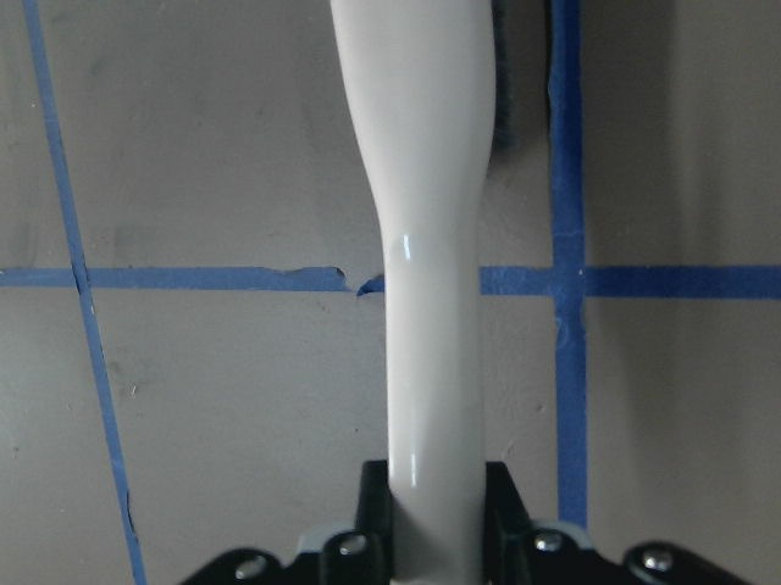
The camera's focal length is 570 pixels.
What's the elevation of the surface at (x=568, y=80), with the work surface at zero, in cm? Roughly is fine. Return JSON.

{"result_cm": 0}

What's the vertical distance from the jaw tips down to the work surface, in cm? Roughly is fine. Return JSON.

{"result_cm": 5}

